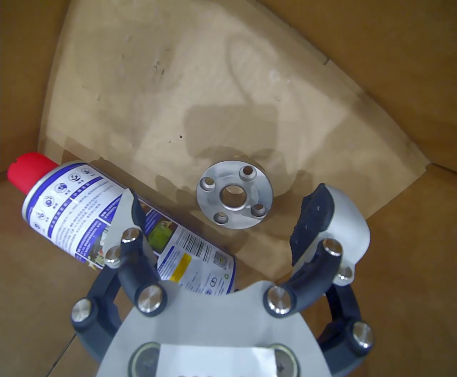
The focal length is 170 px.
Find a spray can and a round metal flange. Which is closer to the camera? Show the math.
Spray can: pixel (70, 203), depth ~ 10.7 cm
Round metal flange: pixel (234, 191), depth ~ 13.3 cm
Depths: 10.7 < 13.3
Closer to the camera: spray can
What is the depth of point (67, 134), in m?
0.148
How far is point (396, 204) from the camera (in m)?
0.123
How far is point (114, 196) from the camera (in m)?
0.122
